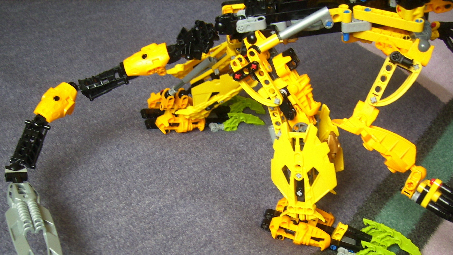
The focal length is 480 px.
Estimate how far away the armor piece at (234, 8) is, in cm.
41.5
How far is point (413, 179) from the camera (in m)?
0.326
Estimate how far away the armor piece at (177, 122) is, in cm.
56.0
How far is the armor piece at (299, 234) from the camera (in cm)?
43.4
